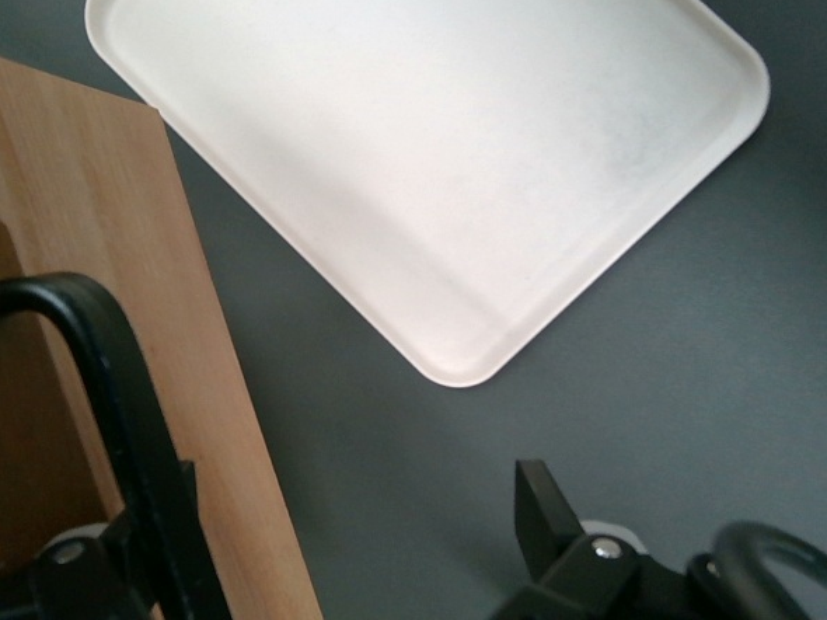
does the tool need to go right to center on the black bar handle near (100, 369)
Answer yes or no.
No
